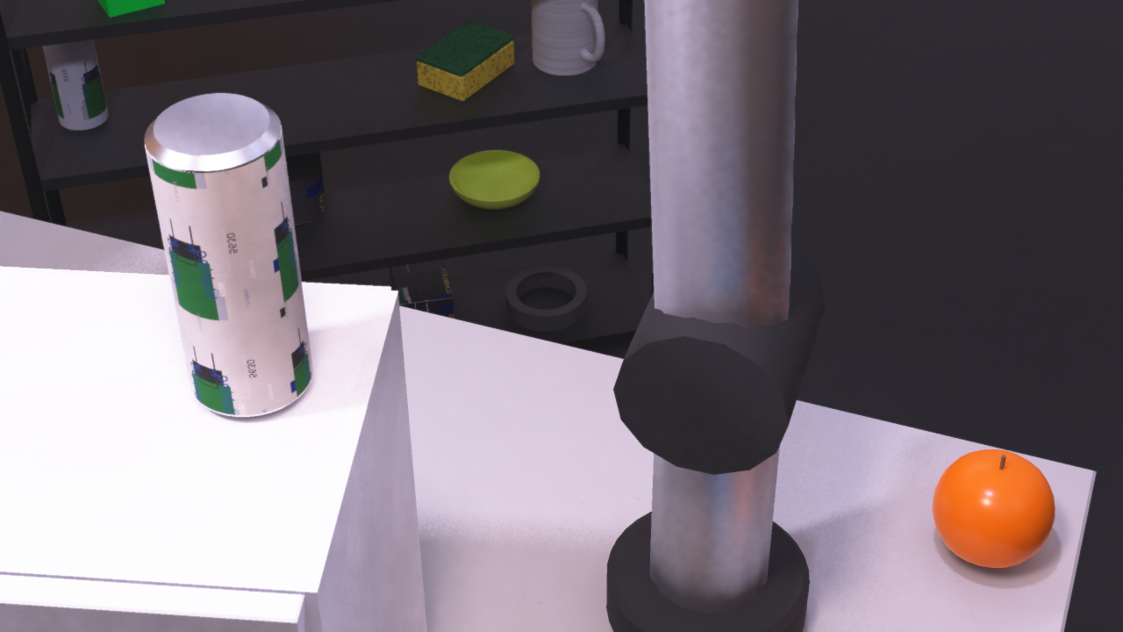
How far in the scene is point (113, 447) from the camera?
0.736 meters

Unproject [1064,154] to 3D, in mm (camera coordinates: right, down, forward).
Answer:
(716, -229, 2495)

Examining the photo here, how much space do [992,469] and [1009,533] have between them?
0.126 feet

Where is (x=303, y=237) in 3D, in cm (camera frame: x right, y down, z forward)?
(-30.1, -9.2, 204.6)

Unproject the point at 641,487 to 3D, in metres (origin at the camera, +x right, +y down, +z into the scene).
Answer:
(0.051, 0.108, 1.103)

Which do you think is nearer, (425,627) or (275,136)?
(275,136)

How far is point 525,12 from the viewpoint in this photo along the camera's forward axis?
2.825 m

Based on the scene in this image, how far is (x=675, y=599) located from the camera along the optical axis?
3.211ft

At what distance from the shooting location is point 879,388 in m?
2.109

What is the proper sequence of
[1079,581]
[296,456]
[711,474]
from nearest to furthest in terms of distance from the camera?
[296,456] → [711,474] → [1079,581]

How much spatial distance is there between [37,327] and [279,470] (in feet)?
0.506

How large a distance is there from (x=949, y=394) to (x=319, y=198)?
0.785 meters

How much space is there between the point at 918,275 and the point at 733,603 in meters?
1.375

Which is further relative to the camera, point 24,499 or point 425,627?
point 425,627

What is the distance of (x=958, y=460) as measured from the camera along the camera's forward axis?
1.041 meters

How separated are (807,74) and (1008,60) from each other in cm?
31.5

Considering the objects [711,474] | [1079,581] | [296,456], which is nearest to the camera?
[296,456]

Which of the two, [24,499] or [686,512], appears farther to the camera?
[686,512]

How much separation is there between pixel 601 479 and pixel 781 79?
1.312 ft

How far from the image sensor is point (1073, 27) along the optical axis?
277.3cm

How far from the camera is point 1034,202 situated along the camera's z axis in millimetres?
2405

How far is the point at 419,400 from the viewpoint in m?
1.168

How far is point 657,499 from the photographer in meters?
0.951
